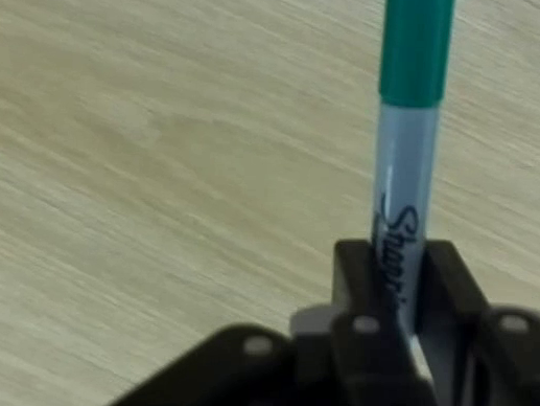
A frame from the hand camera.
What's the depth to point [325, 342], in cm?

Somewhere near 13.1 centimeters.

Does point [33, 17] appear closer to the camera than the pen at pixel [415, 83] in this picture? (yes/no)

No

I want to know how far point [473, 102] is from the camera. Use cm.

Point [473, 102] sits about 36.8 centimeters away.

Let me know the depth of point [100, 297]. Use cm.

It's 40.6 centimeters away.

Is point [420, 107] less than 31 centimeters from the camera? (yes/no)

Yes

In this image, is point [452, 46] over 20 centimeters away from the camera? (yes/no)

Yes

